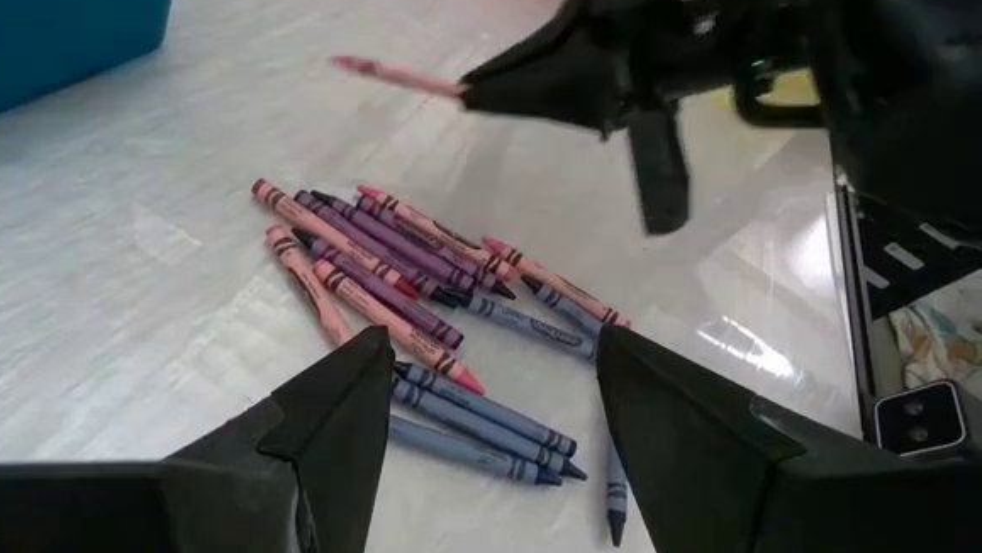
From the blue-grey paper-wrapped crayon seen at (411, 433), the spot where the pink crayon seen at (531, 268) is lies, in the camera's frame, 5.8 cm to the right, 6.1 cm up and 8.1 cm forward.
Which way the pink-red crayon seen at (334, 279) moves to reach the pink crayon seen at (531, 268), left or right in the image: right.
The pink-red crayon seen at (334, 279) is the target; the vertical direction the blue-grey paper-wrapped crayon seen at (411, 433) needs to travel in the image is up.
